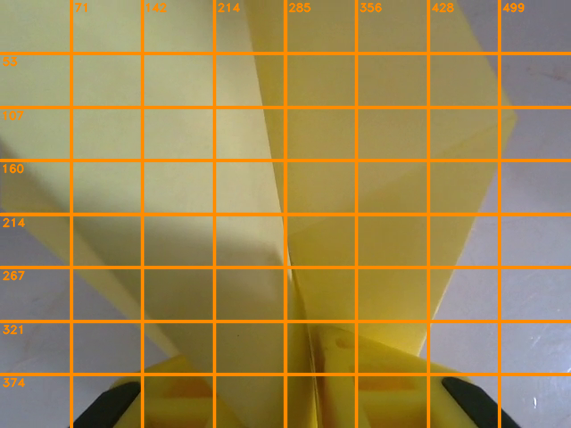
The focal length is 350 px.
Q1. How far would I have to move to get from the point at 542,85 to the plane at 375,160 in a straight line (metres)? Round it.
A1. It's about 0.04 meters.

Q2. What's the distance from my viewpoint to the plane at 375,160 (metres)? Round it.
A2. Depth: 0.09 meters.

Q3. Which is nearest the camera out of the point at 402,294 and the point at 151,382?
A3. Closer: the point at 151,382

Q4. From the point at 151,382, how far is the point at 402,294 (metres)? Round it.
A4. Just about 0.07 meters.

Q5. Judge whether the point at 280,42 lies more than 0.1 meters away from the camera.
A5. No

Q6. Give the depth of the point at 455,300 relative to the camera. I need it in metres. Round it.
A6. The depth is 0.10 meters.

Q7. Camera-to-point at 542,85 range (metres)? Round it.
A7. 0.08 meters, roughly.

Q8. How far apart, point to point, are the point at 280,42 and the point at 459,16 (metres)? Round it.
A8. Around 0.04 meters.

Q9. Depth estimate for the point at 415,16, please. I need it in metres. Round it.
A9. 0.08 meters or so.

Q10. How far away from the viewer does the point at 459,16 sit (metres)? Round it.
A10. About 0.08 meters from the camera.

